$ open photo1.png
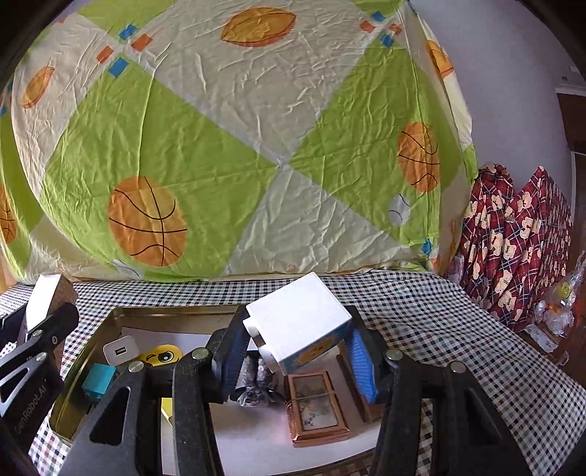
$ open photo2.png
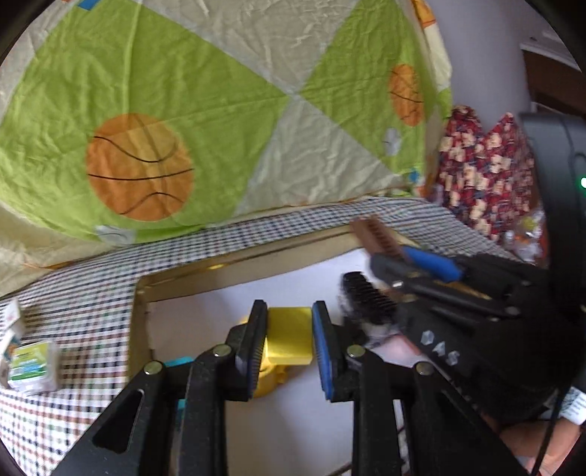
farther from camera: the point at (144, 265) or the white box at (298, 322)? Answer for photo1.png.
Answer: point at (144, 265)
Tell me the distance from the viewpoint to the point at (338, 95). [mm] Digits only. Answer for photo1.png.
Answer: 333
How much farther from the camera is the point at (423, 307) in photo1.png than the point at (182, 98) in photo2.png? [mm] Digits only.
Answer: 100
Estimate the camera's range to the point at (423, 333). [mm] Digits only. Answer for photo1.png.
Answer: 264
